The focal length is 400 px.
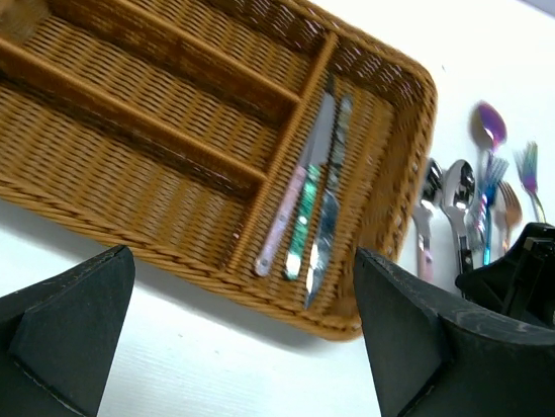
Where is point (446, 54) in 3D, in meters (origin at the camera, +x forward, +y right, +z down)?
(0.514, 0.215, -0.196)

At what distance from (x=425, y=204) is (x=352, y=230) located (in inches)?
3.62

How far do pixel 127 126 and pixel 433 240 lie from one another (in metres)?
0.332

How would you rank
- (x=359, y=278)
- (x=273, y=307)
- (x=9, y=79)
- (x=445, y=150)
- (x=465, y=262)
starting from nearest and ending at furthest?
(x=359, y=278) < (x=273, y=307) < (x=9, y=79) < (x=465, y=262) < (x=445, y=150)

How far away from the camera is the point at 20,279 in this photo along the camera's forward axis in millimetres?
311

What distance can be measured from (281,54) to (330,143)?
112 mm

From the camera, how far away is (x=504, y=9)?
0.569 metres

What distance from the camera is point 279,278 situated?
0.368m

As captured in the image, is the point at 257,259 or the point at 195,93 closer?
the point at 257,259

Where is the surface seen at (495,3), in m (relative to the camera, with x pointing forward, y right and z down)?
(0.567, 0.305, -0.286)

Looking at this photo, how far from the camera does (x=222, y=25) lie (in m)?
0.416

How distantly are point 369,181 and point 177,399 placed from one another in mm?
276

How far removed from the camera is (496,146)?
0.498 m

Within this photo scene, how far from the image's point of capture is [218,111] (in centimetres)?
39.2

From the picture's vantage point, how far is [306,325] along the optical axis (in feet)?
1.013

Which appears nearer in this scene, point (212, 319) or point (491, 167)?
point (212, 319)

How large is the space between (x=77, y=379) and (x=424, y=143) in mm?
365

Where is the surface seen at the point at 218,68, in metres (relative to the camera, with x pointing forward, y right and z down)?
(0.359, -0.054, -0.127)

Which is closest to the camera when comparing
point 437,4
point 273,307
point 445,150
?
point 273,307

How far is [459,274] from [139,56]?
394 millimetres

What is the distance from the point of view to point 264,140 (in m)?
0.398

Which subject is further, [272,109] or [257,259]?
[272,109]

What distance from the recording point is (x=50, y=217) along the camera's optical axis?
275 millimetres
